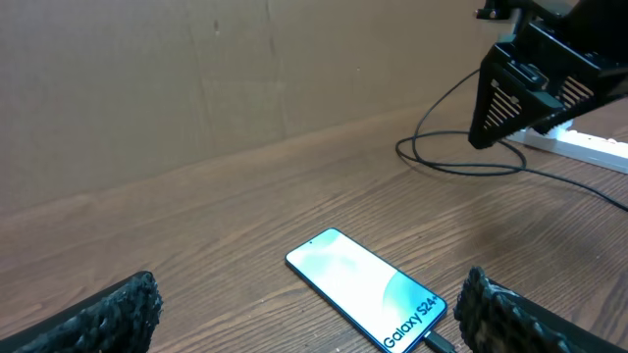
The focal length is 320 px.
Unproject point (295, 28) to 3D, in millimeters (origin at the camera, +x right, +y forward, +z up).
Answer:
(-36, 609, 285)

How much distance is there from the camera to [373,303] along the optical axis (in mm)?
287

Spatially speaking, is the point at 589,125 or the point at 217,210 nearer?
the point at 217,210

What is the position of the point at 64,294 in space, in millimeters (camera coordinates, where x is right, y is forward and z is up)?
(-266, 335, -125)

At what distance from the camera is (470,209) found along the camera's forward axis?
1.346 ft

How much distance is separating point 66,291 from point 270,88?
0.452 metres

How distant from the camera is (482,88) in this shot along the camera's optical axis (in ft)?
0.864

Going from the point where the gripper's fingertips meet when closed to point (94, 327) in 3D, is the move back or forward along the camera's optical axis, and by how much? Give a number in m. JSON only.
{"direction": "back", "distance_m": 0.026}

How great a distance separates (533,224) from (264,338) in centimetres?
33.1

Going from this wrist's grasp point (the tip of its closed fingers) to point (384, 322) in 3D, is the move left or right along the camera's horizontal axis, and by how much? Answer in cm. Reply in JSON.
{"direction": "right", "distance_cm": 6.0}

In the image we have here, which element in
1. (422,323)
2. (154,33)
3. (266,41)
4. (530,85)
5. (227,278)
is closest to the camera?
(530,85)

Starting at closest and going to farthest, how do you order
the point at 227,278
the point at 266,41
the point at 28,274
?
the point at 227,278
the point at 28,274
the point at 266,41

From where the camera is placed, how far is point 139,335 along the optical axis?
3.38 inches

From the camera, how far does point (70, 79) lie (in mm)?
470

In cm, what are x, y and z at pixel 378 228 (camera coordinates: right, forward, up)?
(7.8, 39.0, -6.3)

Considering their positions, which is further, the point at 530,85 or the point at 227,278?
the point at 227,278

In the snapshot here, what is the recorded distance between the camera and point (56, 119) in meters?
0.479

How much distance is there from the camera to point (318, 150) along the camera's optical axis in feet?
2.000

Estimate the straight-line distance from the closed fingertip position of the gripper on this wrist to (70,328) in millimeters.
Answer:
58

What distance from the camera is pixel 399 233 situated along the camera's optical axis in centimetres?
38.0

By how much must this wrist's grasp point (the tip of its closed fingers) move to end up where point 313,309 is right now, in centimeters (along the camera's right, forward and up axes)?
(0.0, 20.0, -8.9)

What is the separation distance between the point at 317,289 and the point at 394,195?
0.656 ft

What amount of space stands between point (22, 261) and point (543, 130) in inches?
24.47

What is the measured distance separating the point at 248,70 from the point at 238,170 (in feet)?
0.625

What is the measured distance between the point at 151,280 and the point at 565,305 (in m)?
0.339

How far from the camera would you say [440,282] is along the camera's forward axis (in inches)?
12.26

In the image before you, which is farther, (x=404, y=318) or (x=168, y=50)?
(x=168, y=50)
